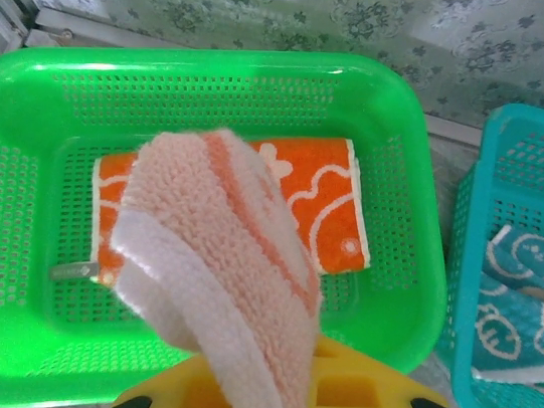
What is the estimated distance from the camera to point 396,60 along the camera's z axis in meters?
0.388

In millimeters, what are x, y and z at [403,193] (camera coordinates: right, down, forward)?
(112, -9, 335)

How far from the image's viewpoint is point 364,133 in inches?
14.96

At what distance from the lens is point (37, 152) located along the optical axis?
36.6 centimetres

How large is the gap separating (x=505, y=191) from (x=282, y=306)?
0.437 metres

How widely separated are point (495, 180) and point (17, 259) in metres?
0.467

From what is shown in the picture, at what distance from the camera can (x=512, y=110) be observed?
0.333 meters

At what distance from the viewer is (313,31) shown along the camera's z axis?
0.379 metres

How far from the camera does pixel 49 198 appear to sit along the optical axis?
1.231ft

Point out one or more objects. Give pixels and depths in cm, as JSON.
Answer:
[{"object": "green basket", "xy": [8, 217], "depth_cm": 33.2}, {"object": "teal basket", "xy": [516, 152], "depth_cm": 37.3}, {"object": "peach towel", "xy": [219, 268], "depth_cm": 6.1}, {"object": "orange towel", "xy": [320, 203], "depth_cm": 37.8}, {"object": "teal towel", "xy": [532, 314], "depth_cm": 35.1}]

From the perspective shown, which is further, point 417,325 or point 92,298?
point 92,298

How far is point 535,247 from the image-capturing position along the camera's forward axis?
391 mm

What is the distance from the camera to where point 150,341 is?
347 mm

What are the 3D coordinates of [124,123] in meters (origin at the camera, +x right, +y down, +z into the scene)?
(-0.143, -0.078, 0.381)

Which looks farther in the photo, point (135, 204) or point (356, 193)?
point (356, 193)

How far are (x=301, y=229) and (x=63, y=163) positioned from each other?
240 mm

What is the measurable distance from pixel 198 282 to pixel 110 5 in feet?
1.469

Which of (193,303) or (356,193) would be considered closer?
(193,303)
